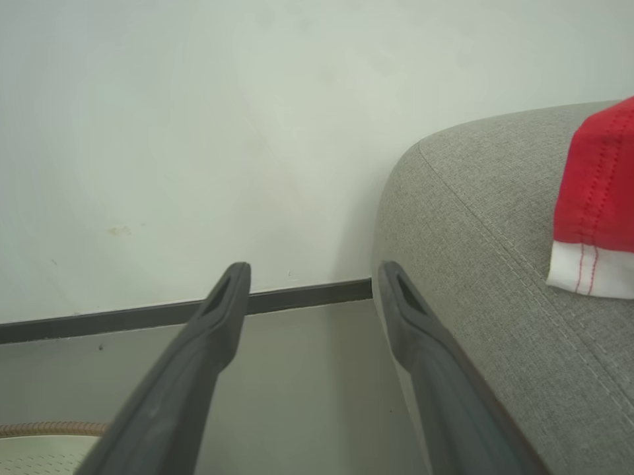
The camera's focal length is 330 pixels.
Where in the image can you see the seat?
(498,343)

